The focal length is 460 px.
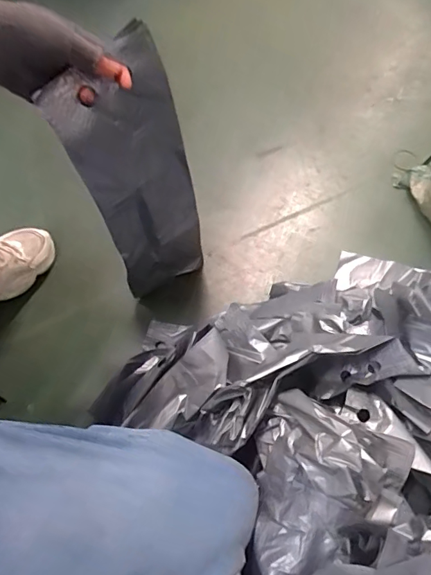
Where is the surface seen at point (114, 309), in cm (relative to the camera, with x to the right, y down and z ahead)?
(-18.4, 4.4, 86.2)

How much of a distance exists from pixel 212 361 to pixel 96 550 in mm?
309

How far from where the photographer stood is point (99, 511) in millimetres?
434

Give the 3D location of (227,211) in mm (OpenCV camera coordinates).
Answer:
(25, -150, 944)

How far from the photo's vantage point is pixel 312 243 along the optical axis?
0.890 m

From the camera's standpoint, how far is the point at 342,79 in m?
1.133

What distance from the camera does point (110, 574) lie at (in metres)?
0.417

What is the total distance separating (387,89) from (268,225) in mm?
447

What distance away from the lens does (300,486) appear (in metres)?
0.539

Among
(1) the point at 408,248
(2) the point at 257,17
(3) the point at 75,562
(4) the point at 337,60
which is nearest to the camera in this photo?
(3) the point at 75,562

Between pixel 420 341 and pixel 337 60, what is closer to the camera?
pixel 420 341

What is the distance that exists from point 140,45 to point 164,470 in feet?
1.448

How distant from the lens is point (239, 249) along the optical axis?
89.0 centimetres

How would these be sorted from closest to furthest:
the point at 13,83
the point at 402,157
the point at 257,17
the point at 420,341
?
the point at 13,83
the point at 420,341
the point at 402,157
the point at 257,17

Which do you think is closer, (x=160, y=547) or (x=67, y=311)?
(x=160, y=547)

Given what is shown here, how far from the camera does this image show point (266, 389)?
0.602 m

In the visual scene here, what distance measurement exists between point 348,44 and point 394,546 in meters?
1.146

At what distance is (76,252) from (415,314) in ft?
2.029

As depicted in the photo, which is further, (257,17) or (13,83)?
(257,17)

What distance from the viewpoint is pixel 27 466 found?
0.460 m

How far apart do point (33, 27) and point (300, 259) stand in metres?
0.564

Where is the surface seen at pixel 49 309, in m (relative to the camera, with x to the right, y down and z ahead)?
(-0.306, 0.045, 0.878)

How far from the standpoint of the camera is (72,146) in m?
0.513
